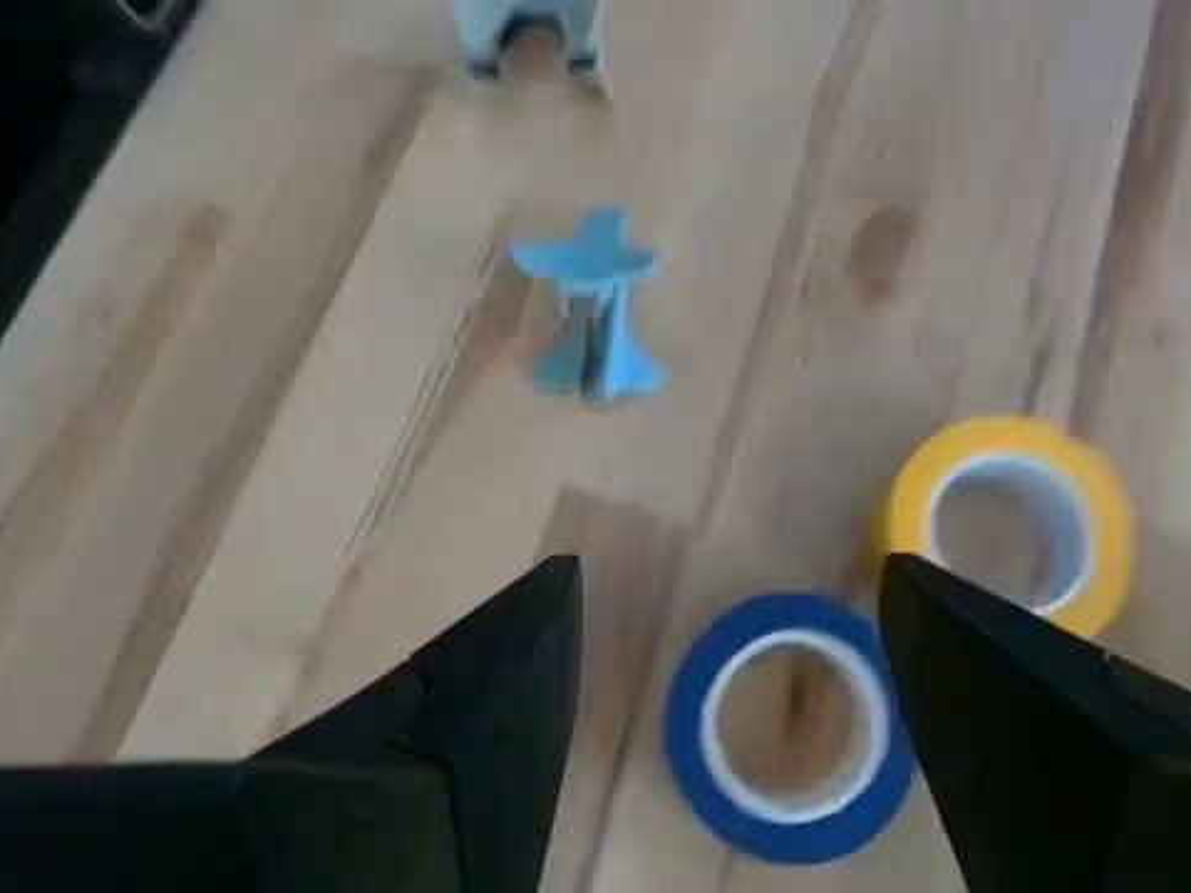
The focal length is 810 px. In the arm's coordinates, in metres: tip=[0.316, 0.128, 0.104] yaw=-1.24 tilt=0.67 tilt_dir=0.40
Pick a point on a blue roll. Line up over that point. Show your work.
Blue roll: pixel (782, 723)
Spot straight below the gripper: (734, 639)
Error right in the picture ≈ 0.013 m
Error up in the picture ≈ -0.020 m
Picture right, in the arm's axes = (cos(yaw), sin(yaw)) = (cos(-1.24), sin(-1.24)) = (0.325, -0.946)
Picture up, in the arm's axes = (-sin(yaw), cos(yaw)) = (0.946, 0.325)
Move = error right · picture right + error up · picture up = 0.013 · (0.325, -0.946) + (-0.020) · (0.946, 0.325) = (-0.015, -0.019) m
Target = tip + move = (0.316, 0.128) + (-0.015, -0.019) = (0.301, 0.109) m
Length of the move = √((-0.015)² + (-0.019)²) = 0.024 m
Lined up already (within 0.02 m)? 0.024 ≥ 0.02, so no
